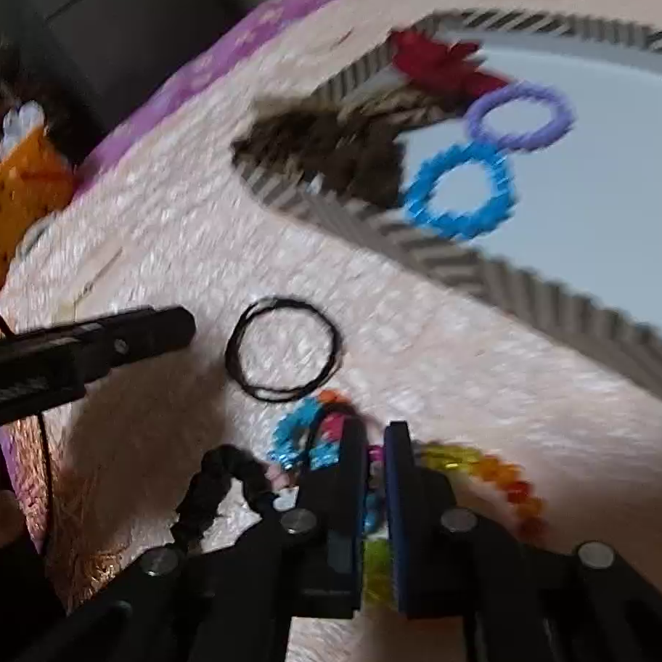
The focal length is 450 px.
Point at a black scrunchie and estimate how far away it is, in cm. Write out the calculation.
Location: (267, 393)
Edges: (243, 390), (320, 309)
Size in pixels = sqrt((320 - 243)^2 + (390 - 309)^2) = 112 px
Real size: about 5.1 cm
Distance = focal length * real size / size in pixels = 450 * 5.1 / 112 = 20.5 cm
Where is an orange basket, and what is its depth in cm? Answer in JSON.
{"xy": [33, 184], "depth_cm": 44.8}
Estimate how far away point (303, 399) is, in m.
0.18
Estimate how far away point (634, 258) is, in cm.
15.8
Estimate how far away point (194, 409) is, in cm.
19.9
